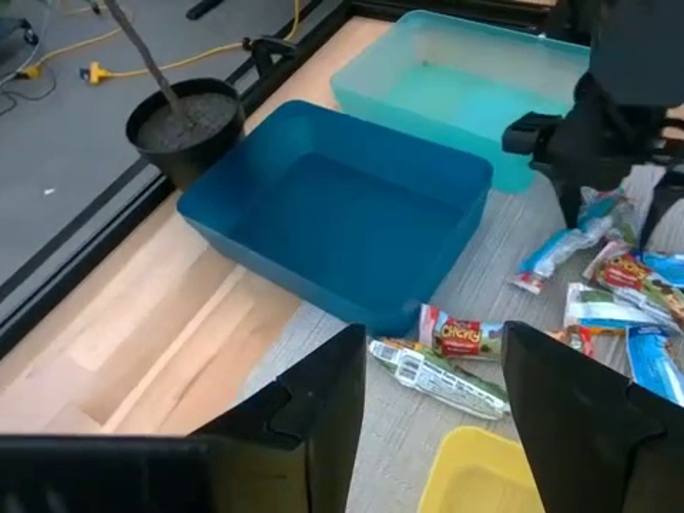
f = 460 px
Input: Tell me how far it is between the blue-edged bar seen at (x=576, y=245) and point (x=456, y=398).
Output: 18.1 cm
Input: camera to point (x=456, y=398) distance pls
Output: 34.1 cm
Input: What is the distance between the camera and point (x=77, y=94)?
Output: 264.2 cm
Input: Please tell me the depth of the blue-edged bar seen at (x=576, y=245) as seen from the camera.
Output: 40.0 cm
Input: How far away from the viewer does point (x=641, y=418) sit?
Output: 5.8 cm
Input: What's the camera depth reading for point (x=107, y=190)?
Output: 209.9 cm
